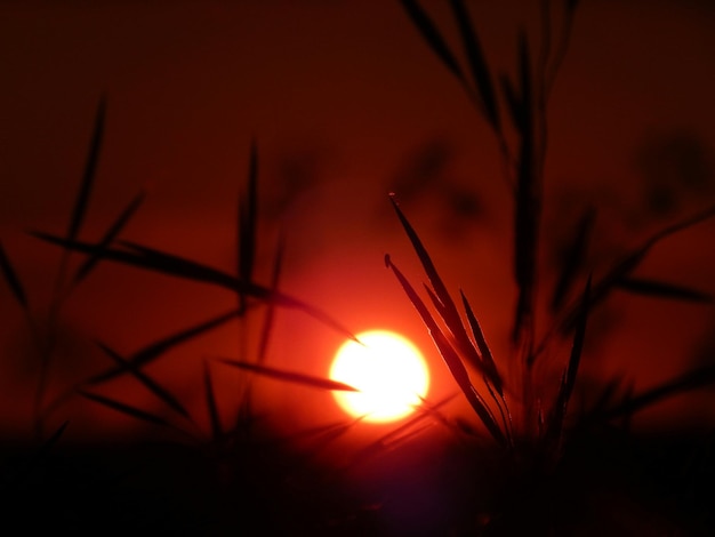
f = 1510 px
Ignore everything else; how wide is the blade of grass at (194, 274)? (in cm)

About 0.6 centimeters

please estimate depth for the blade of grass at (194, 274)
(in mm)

About 484 millimeters

